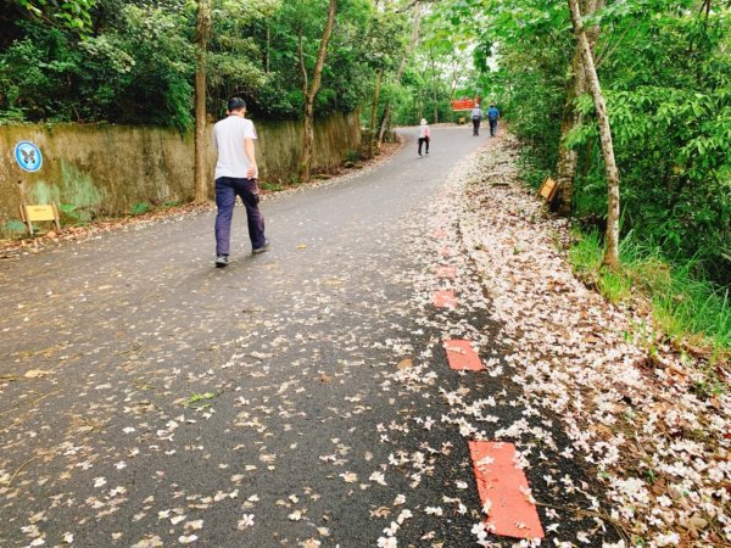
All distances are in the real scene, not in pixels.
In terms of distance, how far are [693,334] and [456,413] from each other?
3.19 m

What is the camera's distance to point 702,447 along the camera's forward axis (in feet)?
9.43

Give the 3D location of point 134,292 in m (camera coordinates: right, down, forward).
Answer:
(-2.78, 0.23, 5.25)

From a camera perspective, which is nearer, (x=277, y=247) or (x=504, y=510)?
(x=504, y=510)

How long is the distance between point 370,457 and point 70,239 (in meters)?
8.04

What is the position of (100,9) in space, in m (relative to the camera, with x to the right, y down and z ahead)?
(-6.14, -6.14, 10.10)

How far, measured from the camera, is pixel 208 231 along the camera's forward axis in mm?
8344

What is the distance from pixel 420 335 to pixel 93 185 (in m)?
9.07

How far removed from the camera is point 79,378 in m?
3.49

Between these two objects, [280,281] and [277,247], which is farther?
[277,247]

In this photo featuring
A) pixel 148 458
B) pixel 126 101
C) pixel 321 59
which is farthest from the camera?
pixel 321 59

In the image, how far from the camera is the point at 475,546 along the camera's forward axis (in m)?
2.09

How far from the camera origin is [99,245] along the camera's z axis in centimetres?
763

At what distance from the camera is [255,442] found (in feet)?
9.07

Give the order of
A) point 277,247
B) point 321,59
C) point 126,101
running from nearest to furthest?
point 277,247 < point 126,101 < point 321,59

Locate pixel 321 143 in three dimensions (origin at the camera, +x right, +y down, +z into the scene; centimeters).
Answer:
(-196, -577, 1920)

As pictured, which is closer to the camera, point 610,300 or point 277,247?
point 610,300

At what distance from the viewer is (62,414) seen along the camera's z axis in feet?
10.0

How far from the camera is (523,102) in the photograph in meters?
12.3

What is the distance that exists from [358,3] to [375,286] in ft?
44.1

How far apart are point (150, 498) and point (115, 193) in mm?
9777

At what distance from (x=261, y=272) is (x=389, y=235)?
109 inches

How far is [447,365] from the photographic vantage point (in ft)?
12.0
